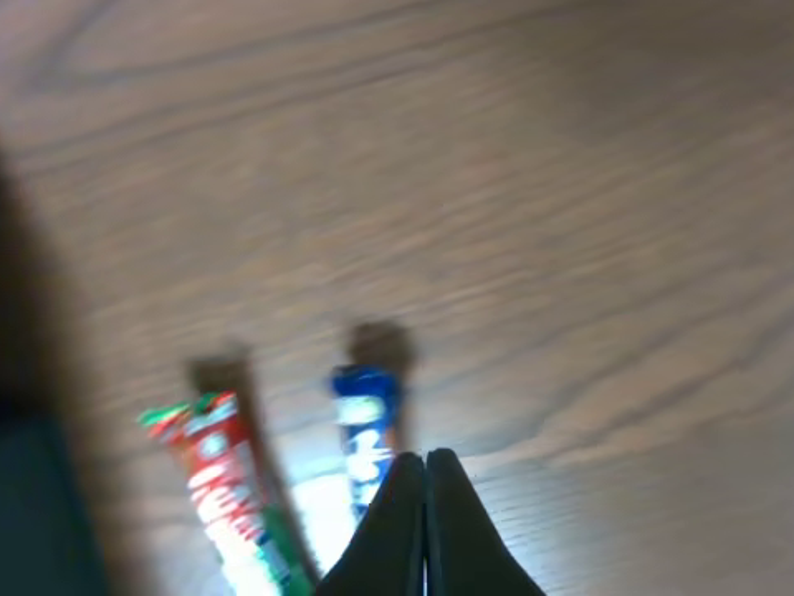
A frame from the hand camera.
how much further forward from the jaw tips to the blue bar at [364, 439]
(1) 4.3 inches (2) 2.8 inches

1

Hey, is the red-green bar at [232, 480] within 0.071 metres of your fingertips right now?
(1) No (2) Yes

1

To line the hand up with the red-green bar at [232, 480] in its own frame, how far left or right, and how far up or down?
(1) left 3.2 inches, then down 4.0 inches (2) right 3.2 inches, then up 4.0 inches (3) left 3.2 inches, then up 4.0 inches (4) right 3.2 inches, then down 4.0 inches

1

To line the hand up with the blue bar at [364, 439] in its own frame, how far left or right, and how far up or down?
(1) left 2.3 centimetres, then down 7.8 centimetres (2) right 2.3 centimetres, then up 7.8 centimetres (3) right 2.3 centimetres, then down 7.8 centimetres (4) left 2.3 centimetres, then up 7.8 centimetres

1

